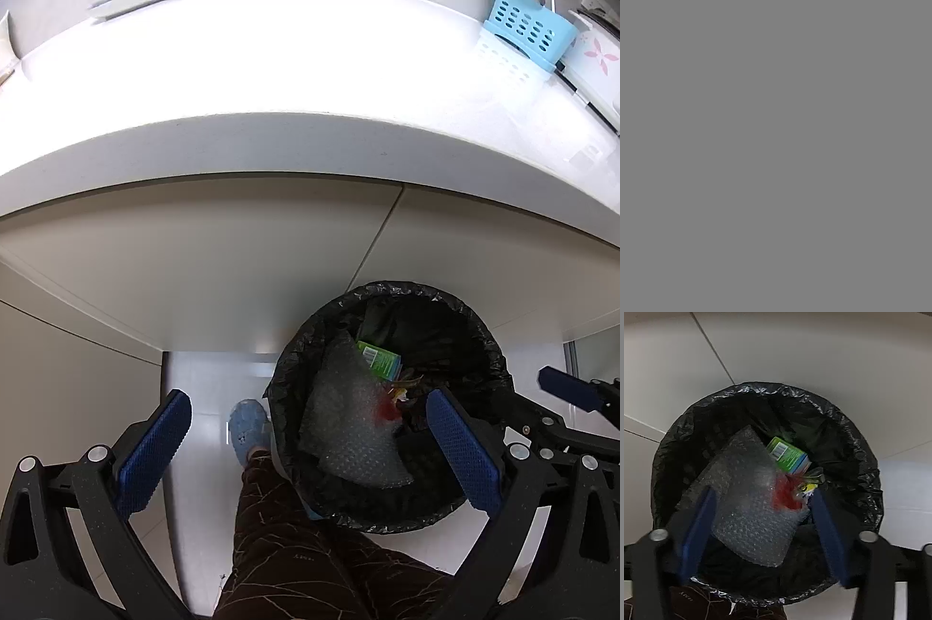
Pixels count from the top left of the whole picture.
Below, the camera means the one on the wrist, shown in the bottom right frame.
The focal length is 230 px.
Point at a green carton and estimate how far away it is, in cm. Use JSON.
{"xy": [786, 455], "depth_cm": 41.6}
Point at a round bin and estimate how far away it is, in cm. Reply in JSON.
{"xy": [857, 446], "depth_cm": 24.9}
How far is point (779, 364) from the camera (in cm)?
23.3
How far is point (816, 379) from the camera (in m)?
0.249
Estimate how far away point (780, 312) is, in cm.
15.5
